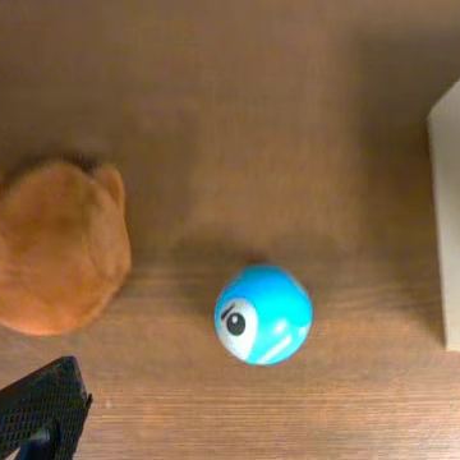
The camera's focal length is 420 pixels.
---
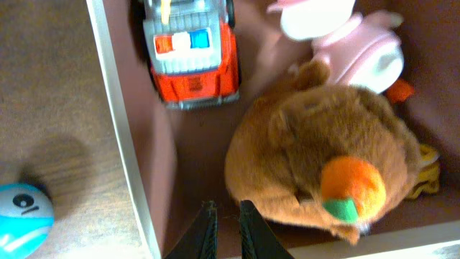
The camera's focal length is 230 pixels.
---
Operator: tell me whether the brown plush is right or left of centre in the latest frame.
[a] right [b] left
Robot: a
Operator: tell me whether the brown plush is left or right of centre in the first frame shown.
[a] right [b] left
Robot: b
